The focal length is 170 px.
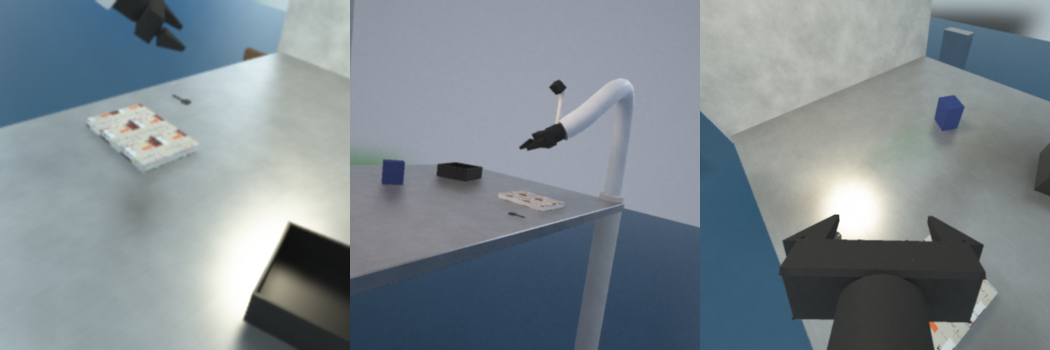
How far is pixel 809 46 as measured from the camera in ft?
1.720

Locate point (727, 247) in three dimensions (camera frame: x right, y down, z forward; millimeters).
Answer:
(-977, 480, 1240)

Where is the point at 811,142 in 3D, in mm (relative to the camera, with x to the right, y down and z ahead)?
(-178, -96, 506)

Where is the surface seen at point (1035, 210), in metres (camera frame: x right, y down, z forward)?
(0.319, 0.069, 0.329)

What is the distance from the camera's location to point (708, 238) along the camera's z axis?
1296mm

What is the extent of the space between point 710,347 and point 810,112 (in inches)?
50.31

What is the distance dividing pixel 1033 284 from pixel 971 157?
26.6 cm

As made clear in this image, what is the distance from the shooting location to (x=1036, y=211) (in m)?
0.328

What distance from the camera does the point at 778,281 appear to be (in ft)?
3.567

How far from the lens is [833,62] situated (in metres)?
0.593

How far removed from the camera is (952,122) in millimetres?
466

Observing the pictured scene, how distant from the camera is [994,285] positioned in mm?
269

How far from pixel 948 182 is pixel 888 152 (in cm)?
16.6

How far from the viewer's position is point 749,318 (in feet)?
3.279

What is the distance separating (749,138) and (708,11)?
288 millimetres

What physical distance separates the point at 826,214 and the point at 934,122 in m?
0.395

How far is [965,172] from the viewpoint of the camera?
39.7 cm

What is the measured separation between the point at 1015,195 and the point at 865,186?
323 millimetres
